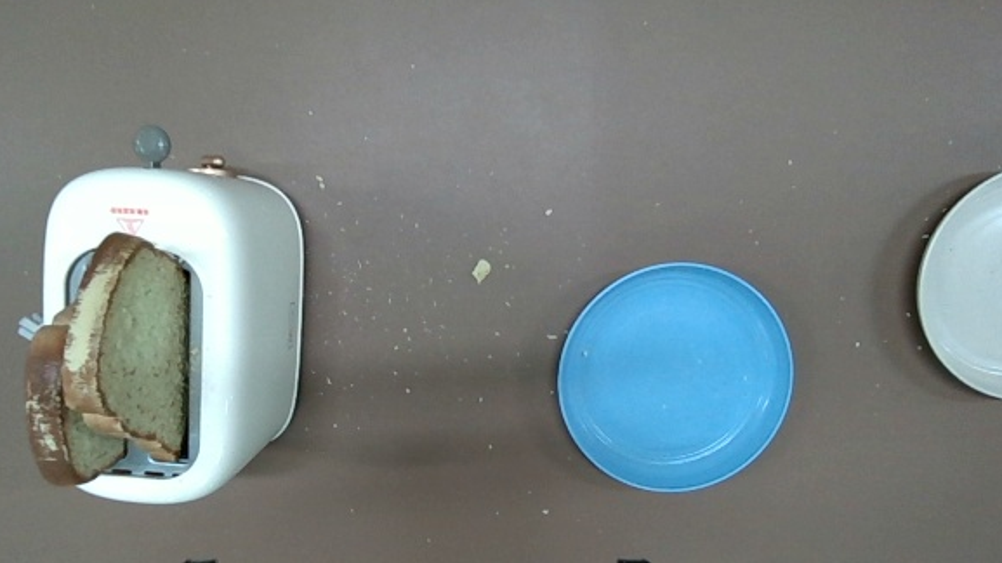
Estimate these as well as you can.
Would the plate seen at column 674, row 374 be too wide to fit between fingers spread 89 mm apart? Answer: yes
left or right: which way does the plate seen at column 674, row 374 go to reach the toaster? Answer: left
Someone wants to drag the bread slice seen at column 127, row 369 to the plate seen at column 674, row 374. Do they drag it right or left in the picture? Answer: right
